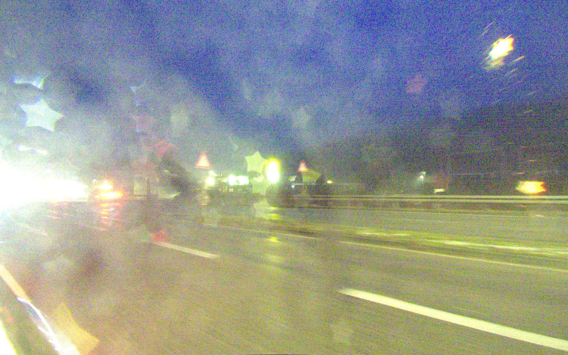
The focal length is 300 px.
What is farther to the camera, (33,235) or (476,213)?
(476,213)

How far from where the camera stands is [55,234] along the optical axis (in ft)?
30.1

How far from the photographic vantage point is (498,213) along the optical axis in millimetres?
12956

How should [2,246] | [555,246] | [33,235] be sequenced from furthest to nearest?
1. [33,235]
2. [2,246]
3. [555,246]

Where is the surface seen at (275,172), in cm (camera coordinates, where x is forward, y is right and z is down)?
(7557, -105, -108)

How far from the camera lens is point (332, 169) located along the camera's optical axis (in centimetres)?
6501

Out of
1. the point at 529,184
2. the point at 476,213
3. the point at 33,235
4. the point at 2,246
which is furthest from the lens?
the point at 529,184

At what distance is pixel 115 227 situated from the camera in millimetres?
10625

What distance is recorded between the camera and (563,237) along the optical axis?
276 inches

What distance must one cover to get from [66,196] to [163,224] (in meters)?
40.7

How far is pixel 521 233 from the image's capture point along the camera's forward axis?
7.85 meters

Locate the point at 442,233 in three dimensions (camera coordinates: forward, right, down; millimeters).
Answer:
(8172, 4517, 1530)

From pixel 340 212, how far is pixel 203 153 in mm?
7143

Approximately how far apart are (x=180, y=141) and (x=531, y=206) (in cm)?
1801

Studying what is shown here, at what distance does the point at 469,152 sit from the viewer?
5950cm

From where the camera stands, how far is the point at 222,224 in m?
10.9

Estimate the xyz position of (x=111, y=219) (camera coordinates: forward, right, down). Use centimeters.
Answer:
(1352, -770, 191)

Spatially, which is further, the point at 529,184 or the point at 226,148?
the point at 529,184

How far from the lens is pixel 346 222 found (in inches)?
421

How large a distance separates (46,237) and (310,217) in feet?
29.7

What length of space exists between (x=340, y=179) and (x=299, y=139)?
45162 millimetres

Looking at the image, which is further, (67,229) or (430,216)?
(430,216)

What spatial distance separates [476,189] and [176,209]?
19431 millimetres
